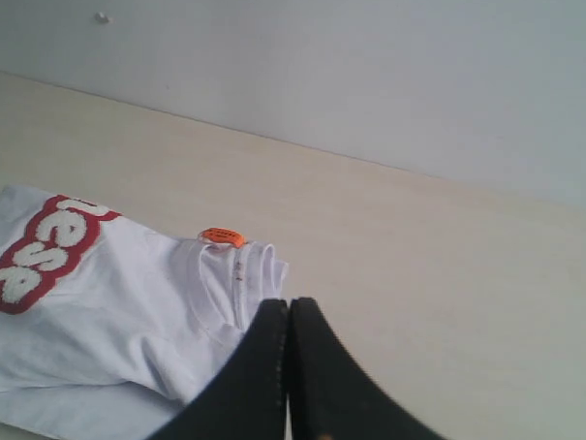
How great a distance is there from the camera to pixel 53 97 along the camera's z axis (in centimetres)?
71.6

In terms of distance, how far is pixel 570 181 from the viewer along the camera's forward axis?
60.6cm

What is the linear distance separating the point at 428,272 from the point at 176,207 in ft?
0.97

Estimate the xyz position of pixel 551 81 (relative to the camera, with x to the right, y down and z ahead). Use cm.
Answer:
(28.3, -15.1, 52.7)

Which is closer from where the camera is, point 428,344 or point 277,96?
point 428,344

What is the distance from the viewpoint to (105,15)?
632 mm

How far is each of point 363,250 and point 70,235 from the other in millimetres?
304

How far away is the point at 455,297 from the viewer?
50.5 cm

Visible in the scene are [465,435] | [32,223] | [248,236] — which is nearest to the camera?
[465,435]

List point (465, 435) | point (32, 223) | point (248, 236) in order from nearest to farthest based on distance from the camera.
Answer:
point (465, 435) → point (32, 223) → point (248, 236)

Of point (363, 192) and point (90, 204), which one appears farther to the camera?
point (363, 192)

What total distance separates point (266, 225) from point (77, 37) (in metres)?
0.40

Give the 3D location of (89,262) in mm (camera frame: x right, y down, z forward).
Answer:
(-184, 38, 433)

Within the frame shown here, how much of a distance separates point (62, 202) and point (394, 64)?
0.40m

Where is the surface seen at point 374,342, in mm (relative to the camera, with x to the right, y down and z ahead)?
(76, 115, 455)

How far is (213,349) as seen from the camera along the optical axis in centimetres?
41.0

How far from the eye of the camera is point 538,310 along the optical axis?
0.50 m

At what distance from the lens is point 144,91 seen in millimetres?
702

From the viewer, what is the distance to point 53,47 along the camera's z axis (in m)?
0.69

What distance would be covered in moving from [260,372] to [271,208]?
1.631 feet

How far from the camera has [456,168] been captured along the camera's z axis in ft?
2.09

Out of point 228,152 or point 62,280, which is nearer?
point 62,280

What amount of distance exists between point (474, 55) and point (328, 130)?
0.20 metres
